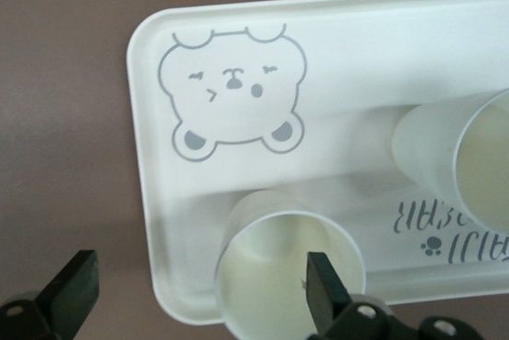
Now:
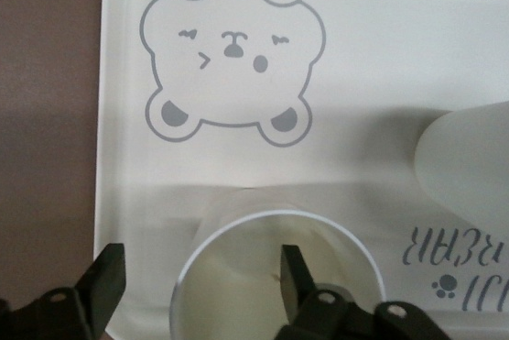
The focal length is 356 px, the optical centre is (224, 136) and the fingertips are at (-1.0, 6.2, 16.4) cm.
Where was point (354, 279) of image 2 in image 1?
[349, 263]
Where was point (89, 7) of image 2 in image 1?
[117, 67]
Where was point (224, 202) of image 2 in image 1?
[243, 204]
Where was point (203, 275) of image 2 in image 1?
[234, 262]
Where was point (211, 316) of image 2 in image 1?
[245, 291]
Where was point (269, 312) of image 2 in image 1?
[291, 288]
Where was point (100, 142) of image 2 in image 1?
[142, 169]
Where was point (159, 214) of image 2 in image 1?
[194, 219]
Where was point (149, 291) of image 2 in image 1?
[195, 279]
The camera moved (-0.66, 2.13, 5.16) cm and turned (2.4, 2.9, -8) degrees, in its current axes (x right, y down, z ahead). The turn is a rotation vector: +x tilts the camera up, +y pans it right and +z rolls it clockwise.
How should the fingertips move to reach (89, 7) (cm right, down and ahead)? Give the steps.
Match in image 1: (117, 67)
Lens distortion: small
Corrected for the turn = (117, 67) rotated by (-2.4, -2.9, 8) degrees = (108, 66)
Parallax in y = 66 - 7 = 59 px
Pixels from centre = 66 - 136 = -70 px
Depth = (focal length × move down - pixels from centre × move ahead) / parallax = (356 × 2.13 - (-70) × 5.16) / 59 = (758.28 - (-361.2)) / 59 = 1119.48 / 59 = 19.0 cm
Right of the camera = (x - centre x) × depth / focal length = (89 - 224) × 19.0 / 356 = -7.2 cm
Down from the camera = (y - centre y) × depth / focal length = (7 - 136) × 19.0 / 356 = -6.9 cm
From the fingertips = (right, down, depth) - fingertips = (-7.2, -6.9, 19.0) - (-1.0, 6.2, 16.4) = (-6.2, -13.1, 2.6) cm
Between the fingers? no
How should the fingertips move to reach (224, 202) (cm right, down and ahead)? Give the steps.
Match in image 1: (243, 204)
Lens distortion: small
Corrected for the turn = (243, 204) rotated by (-2.4, -2.9, 8) degrees = (214, 220)
Parallax in y = 220 - 202 = 18 px
Pixels from centre = 220 - 136 = 84 px
Depth = (focal length × move down - pixels from centre × move ahead) / parallax = (356 × 2.13 - 84 × 5.16) / 18 = (758.28 - 433.44) / 18 = 324.84 / 18 = 18.0 cm
Right of the camera = (x - centre x) × depth / focal length = (224 - 224) × 18.0 / 356 = 0.0 cm
Down from the camera = (y - centre y) × depth / focal length = (202 - 136) × 18.0 / 356 = 3.3 cm
From the fingertips = (right, down, depth) - fingertips = (0.0, 3.3, 18.0) - (-1.0, 6.2, 16.4) = (1.0, -2.9, 1.6) cm
Between the fingers? no
